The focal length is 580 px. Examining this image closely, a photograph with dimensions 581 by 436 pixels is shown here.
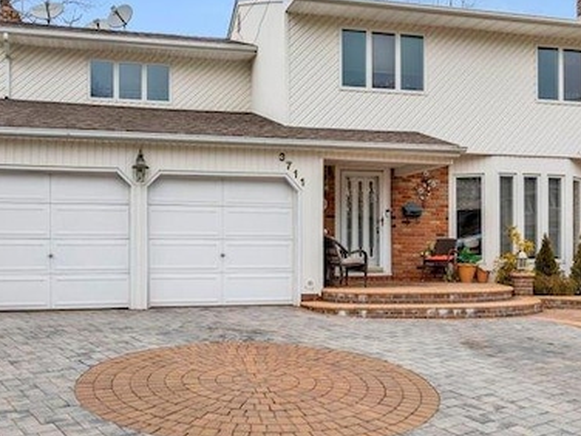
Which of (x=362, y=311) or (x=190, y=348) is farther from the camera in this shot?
(x=362, y=311)

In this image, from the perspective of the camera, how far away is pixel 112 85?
42.0 feet

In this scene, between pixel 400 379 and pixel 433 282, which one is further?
pixel 433 282

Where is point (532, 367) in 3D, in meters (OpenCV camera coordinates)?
(2.86, 1.77, 7.08)

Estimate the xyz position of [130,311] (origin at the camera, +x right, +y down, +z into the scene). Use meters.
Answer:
(-2.72, 1.58, 9.73)

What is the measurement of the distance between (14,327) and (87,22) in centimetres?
1404

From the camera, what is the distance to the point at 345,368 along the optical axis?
657 cm

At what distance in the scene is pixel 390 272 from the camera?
1307 cm

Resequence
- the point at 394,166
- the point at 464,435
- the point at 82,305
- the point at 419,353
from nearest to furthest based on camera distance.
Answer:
the point at 464,435 < the point at 419,353 < the point at 82,305 < the point at 394,166

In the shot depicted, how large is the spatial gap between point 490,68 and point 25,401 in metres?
11.9

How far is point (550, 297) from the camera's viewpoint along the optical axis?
1181cm

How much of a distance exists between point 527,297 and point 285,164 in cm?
551

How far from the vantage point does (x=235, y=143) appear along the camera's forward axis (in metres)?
10.0

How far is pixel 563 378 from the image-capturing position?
6.69 metres

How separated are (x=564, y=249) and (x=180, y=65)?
988cm

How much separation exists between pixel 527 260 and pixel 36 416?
11.3 metres

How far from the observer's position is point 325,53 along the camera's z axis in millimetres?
12193

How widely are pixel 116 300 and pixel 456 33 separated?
9389 millimetres

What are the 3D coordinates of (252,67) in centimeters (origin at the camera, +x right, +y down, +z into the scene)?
(-91, -360, 1365)

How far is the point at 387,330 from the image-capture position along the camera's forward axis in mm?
8997

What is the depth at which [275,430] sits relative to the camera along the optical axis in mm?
4642

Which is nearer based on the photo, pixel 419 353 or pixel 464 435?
pixel 464 435

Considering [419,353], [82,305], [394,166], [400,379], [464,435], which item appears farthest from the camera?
[394,166]
